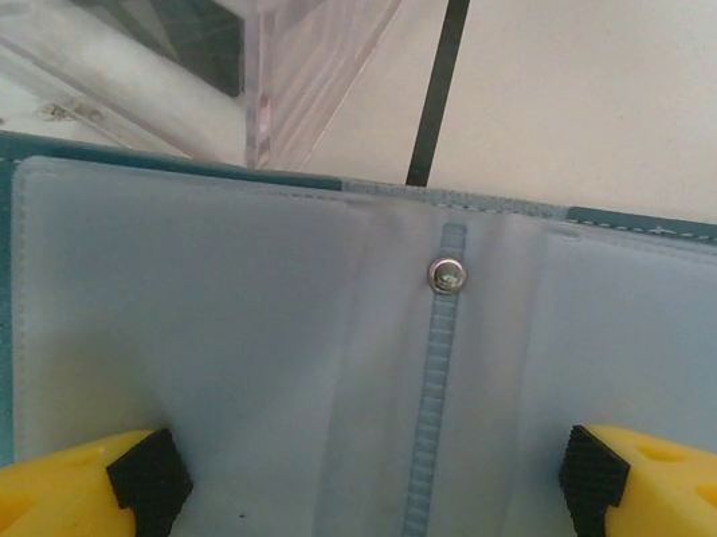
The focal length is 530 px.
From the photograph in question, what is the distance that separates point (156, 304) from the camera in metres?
0.09

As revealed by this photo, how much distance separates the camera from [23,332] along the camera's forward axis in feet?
0.30

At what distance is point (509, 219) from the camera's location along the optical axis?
9.2 centimetres

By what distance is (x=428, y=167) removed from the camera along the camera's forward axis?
3.78 inches

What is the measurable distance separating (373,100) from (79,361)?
0.231ft

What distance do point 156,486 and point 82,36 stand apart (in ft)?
0.27

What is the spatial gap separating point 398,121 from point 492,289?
0.113ft

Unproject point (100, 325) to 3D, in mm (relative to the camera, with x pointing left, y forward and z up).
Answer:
(45, 93, -10)

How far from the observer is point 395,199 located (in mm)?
91

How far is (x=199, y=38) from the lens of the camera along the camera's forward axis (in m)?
0.10

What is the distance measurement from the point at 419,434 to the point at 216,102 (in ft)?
0.23

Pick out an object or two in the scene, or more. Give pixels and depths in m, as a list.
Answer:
- card holder (261, 379): 0.094 m

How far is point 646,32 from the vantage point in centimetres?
9.7

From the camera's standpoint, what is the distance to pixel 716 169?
9.7 centimetres

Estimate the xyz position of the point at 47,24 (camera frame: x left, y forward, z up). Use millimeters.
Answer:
(57, 95, 44)
